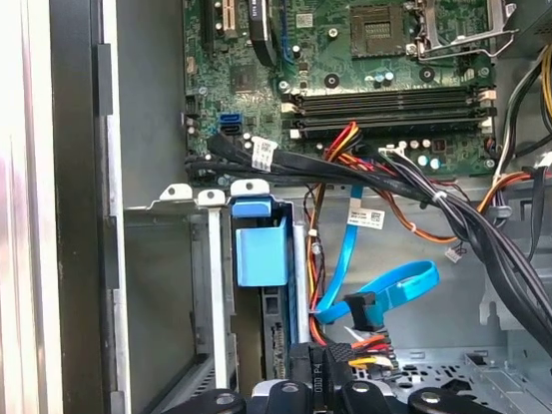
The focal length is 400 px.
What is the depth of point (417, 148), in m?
0.306
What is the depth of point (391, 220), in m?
0.328
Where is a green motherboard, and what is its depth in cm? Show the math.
Location: (342, 28)
Opposite edges: (185, 71), (492, 71)
Size in pixels = 492 - 185 = 307 px
Actual size ≈ 24.3 cm
Depth = focal length · actual size / size in pixels = 400 · 24.3 / 307 = 31.7 cm
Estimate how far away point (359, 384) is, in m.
0.117
